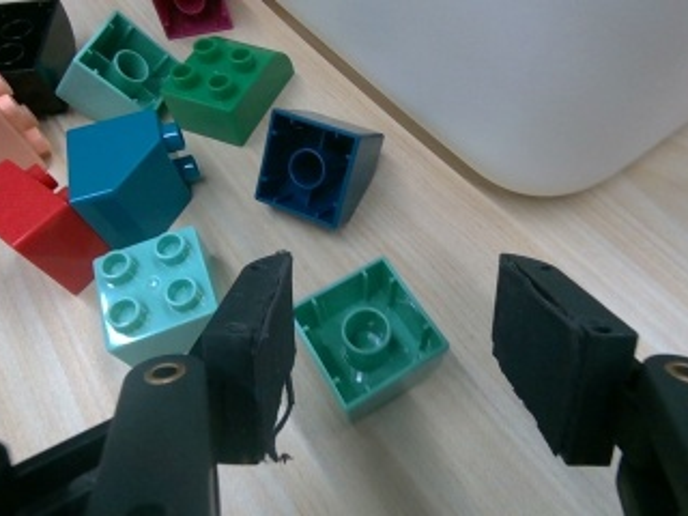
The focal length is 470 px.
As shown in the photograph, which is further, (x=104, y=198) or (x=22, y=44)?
(x=22, y=44)

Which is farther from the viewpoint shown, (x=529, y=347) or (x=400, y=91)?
(x=400, y=91)

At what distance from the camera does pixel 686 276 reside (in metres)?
0.15

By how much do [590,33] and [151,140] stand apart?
12.5 centimetres

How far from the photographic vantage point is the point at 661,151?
0.18m

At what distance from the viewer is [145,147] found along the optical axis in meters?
0.15

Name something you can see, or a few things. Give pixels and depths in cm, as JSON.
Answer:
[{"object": "upturned green brick", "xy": [368, 334], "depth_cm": 11.3}]

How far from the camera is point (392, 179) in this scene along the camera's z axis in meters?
0.17

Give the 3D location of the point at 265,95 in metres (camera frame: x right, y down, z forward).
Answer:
(-0.032, -0.065, 0.188)

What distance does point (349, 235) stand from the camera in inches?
6.42

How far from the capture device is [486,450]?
127mm

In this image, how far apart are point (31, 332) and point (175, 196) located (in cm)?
6.3

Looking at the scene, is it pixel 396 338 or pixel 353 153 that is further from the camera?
pixel 353 153

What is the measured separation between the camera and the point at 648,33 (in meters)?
0.10

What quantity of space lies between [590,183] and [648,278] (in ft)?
0.12

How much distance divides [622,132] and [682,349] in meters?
0.07

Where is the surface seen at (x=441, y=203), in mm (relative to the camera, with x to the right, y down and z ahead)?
(35, -20, 168)

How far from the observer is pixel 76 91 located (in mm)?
183
